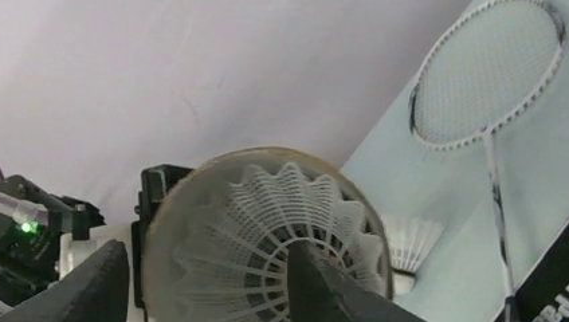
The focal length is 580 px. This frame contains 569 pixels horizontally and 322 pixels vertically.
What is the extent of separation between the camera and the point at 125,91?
760mm

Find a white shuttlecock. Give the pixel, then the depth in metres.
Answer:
[266, 255], 0.171 metres

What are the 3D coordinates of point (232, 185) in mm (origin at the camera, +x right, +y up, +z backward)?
(-15, -7, -165)

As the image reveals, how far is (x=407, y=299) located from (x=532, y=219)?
142mm

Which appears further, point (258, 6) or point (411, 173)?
point (258, 6)

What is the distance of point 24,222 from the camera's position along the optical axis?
11.39 inches

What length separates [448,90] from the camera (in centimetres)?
74.7

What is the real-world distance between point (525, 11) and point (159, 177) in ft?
1.84

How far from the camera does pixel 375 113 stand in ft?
2.92

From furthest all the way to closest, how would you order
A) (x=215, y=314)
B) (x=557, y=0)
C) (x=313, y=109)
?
(x=313, y=109) > (x=557, y=0) > (x=215, y=314)

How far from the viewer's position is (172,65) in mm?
771

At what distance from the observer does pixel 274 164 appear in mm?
162

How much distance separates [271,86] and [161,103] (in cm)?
15.7

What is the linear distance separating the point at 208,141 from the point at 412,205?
30.0cm

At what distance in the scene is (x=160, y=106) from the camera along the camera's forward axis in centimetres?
78.2

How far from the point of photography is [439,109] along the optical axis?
73.8 centimetres

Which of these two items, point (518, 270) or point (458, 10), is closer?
point (518, 270)

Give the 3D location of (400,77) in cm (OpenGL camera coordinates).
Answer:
(16.7, 12.3, -88.4)
